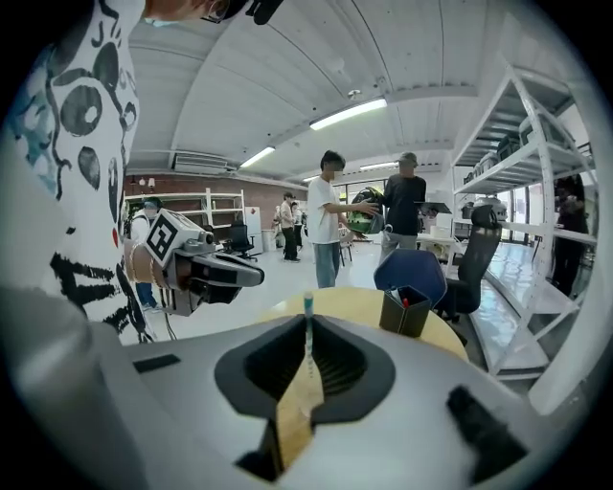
Judging by eye, point (228, 283) is 0.2 m from the camera.
The distance from the camera to point (399, 125) is 2.2 m.
Point (200, 145) is at a depth of 2.4 m.
In this image, the depth of point (404, 253) is roughly 0.9 m.
Point (299, 276) sits 2.8 m from the camera.
